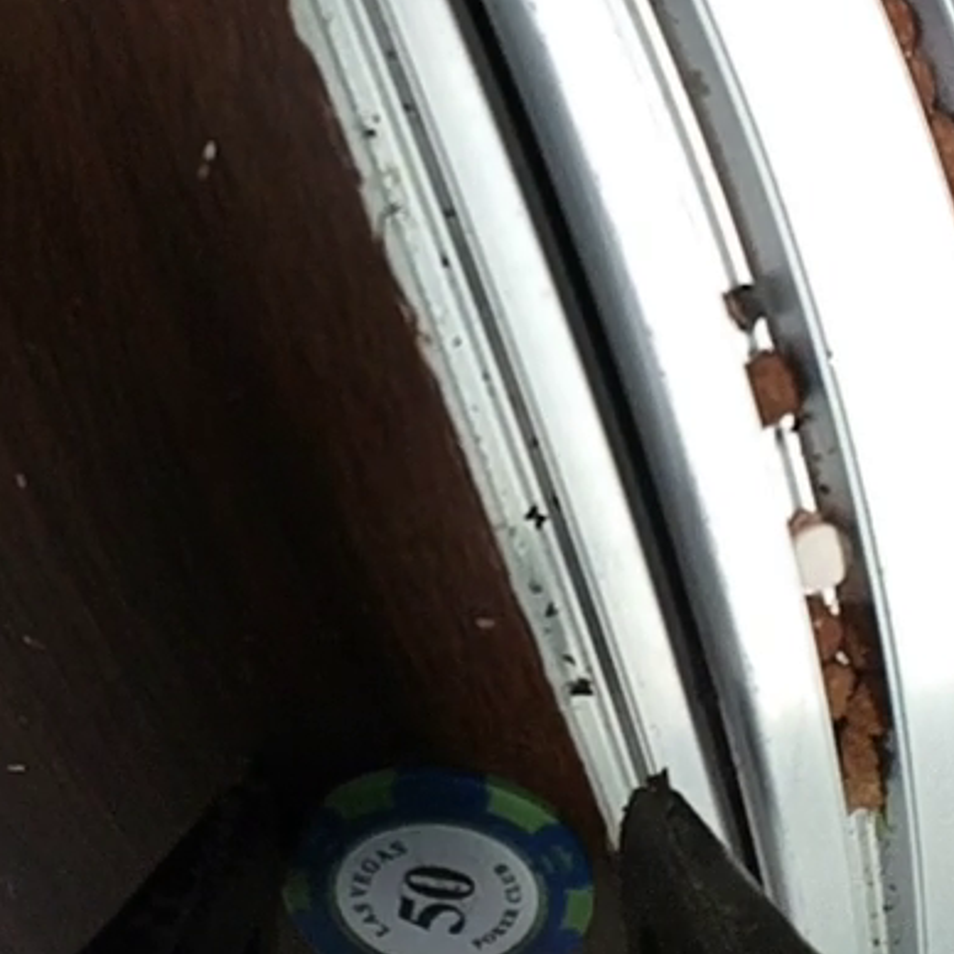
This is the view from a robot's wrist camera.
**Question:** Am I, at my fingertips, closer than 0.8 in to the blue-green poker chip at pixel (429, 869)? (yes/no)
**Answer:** yes

